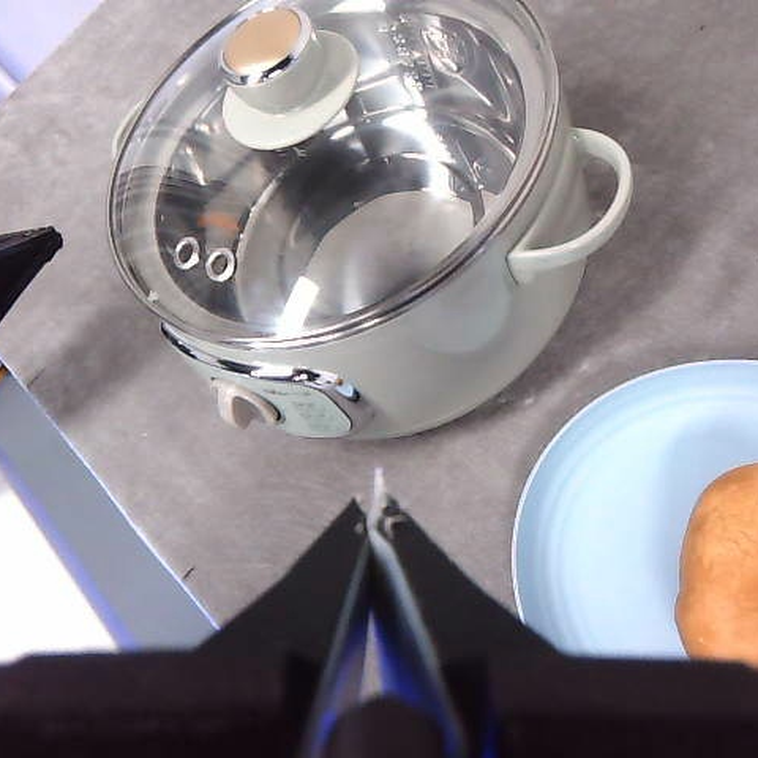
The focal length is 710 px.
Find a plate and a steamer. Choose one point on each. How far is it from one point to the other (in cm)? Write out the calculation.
Plate: at (616, 474), depth ~ 36.2 cm
Steamer: at (488, 316), depth ~ 33.2 cm
Gap in the image plane ~ 10.4 cm
Depth gap = 36.2 - 33.2 = 3.0 cm
Distance = sqrt(gap in the image plane**2 + depth gap**2) = sqrt(10.4**2 + 3.0**2) = 10.8 cm
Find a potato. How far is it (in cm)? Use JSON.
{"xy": [750, 566], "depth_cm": 28.1}
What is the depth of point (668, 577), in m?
0.337
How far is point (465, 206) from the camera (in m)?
0.454
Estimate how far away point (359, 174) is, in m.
0.476
